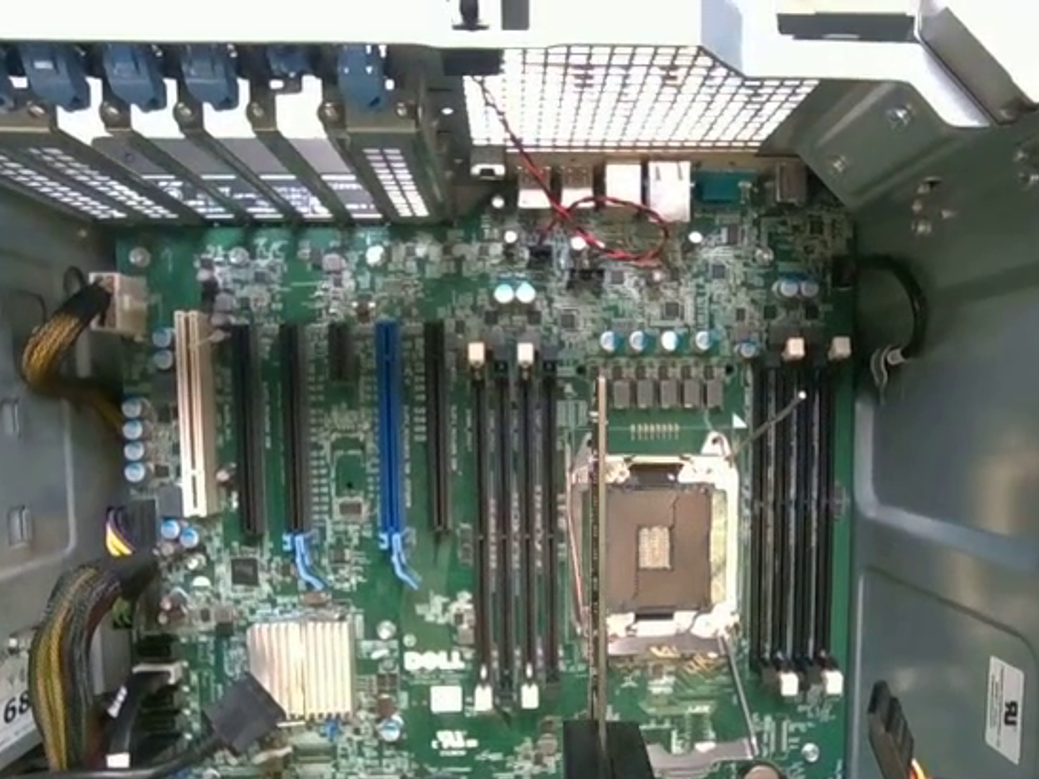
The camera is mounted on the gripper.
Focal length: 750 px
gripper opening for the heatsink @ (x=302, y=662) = 44 millimetres.
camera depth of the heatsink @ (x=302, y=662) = 331 millimetres.
